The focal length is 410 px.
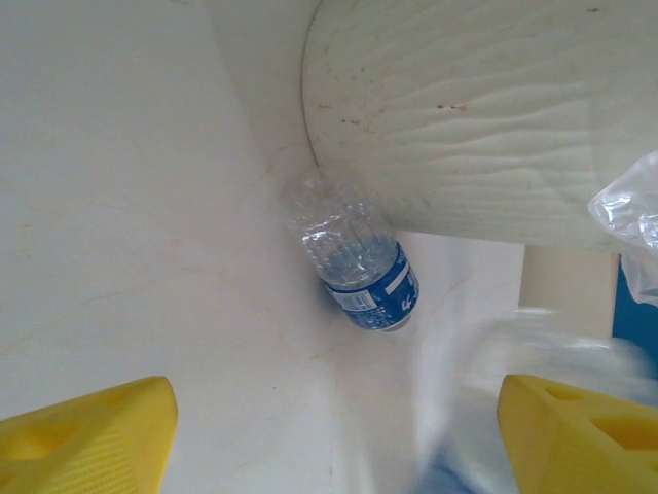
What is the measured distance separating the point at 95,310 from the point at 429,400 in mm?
377

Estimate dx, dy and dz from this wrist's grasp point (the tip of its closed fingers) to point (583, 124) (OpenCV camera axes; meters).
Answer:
(0.109, -0.088, 0.081)

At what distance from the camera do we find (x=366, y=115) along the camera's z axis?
0.252m

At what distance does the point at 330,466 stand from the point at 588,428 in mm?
319

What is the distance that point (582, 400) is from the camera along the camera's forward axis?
7.5cm

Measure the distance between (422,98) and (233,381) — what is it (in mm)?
209

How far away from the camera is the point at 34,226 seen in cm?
18.1

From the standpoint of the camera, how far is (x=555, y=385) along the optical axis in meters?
0.082

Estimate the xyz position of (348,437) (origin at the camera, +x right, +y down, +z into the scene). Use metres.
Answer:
(0.016, 0.169, 0.356)

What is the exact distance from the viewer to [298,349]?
1.006ft

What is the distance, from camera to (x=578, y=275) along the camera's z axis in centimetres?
67.5

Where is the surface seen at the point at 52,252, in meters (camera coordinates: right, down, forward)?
(-0.129, 0.003, 0.187)

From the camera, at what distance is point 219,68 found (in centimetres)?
24.5

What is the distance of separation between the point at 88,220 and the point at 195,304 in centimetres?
7.6

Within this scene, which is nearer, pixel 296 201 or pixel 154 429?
pixel 154 429

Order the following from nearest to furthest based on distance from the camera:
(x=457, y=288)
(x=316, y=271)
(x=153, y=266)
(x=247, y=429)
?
(x=153, y=266)
(x=247, y=429)
(x=316, y=271)
(x=457, y=288)

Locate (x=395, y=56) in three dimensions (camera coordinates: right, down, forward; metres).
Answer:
(0.037, -0.107, 0.227)

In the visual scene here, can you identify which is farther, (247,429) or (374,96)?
(247,429)

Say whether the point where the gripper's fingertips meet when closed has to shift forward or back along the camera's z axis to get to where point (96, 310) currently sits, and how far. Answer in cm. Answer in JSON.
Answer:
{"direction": "forward", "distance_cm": 10.9}

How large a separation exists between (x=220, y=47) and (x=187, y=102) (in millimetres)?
43

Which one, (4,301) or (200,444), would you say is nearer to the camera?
(4,301)

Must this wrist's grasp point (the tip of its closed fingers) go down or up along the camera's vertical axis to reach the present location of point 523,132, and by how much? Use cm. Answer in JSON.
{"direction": "up", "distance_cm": 9.0}

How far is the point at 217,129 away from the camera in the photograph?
24.6 centimetres

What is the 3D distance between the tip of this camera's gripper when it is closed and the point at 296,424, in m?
0.240

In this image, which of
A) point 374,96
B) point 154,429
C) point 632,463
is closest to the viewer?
point 632,463

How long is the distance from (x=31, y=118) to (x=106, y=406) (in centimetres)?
16.2

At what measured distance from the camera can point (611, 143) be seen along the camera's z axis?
16.9 cm
